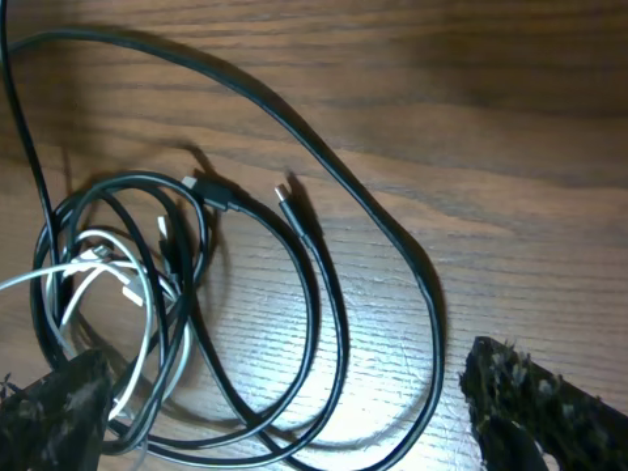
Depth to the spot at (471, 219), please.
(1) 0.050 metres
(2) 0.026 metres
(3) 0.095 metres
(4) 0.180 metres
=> 4
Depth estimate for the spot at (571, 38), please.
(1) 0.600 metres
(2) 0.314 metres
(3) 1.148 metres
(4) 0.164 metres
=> 4
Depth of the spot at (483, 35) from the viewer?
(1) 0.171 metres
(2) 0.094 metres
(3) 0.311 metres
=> 1
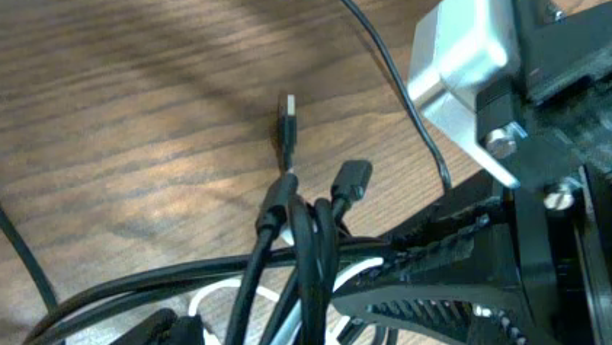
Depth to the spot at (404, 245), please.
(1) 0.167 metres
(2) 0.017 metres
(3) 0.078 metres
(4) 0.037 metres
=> 1
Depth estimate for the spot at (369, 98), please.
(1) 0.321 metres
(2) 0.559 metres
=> 1
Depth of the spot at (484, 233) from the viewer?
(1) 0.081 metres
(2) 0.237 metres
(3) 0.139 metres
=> 3
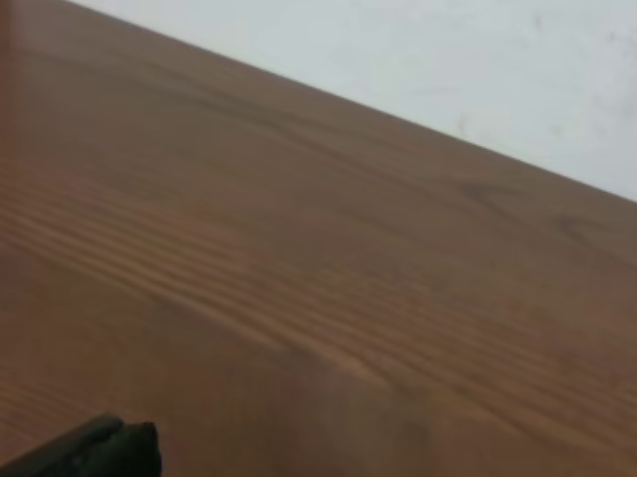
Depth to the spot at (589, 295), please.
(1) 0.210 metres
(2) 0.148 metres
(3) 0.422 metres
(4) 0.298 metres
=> 3
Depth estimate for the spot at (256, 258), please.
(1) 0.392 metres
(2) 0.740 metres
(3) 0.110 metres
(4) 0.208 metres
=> 1
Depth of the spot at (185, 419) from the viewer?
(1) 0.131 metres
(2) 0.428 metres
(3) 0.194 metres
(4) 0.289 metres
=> 4
